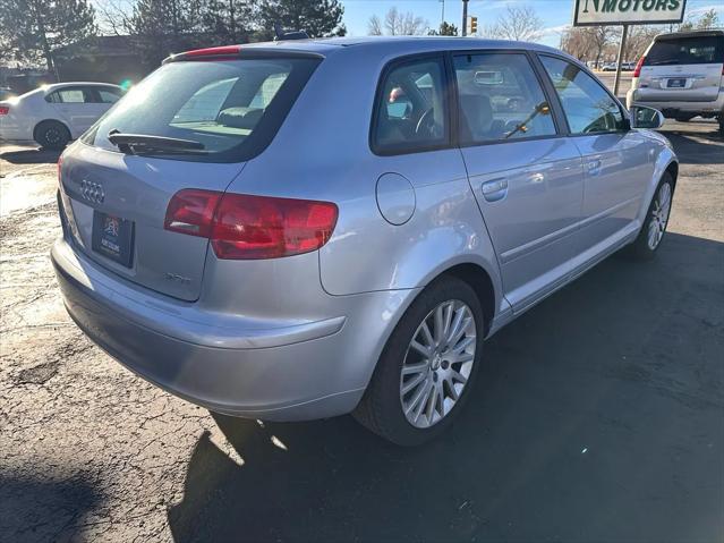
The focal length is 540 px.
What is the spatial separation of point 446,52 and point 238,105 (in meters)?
0.99

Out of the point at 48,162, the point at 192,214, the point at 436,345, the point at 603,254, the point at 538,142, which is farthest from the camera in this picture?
the point at 48,162

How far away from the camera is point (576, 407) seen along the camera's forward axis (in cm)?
270

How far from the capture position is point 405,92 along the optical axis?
2.27m

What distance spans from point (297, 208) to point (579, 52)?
269ft

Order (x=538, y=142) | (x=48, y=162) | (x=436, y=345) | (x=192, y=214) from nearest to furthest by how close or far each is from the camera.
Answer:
(x=192, y=214), (x=436, y=345), (x=538, y=142), (x=48, y=162)

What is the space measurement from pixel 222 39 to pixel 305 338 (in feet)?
126

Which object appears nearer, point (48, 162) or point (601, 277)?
point (601, 277)

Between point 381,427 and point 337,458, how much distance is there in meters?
0.29

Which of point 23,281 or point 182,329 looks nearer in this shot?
point 182,329

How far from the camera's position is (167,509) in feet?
6.96

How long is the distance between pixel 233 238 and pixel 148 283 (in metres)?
0.50

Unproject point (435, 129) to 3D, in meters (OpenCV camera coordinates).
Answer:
(0.32, -0.62, 2.33)

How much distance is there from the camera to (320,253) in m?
1.79

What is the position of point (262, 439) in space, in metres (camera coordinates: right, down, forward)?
(-0.47, 0.79, 2.53)

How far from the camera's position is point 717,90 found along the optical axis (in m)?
10.6

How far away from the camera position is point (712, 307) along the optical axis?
3.77 meters

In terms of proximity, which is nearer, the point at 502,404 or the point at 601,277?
the point at 502,404

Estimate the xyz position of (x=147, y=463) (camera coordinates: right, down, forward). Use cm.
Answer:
(-95, 85, 237)

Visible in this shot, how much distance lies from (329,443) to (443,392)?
1.91ft

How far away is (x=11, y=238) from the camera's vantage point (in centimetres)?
548

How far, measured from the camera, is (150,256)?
6.55 feet

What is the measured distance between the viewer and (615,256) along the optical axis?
478 centimetres
